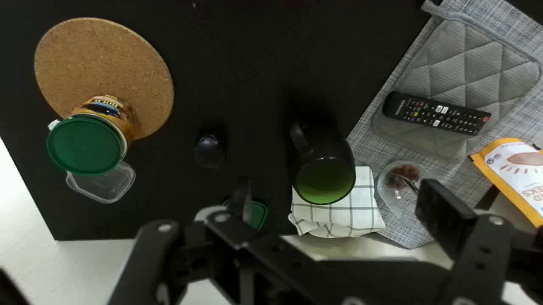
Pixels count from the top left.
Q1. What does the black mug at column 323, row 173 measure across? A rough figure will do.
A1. 9 cm

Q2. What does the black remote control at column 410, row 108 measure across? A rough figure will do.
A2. 4 cm

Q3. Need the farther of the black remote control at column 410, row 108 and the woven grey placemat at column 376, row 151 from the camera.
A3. the woven grey placemat

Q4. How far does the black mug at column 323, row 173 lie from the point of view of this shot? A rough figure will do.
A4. 43 cm

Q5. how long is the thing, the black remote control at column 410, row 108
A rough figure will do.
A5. 17 cm

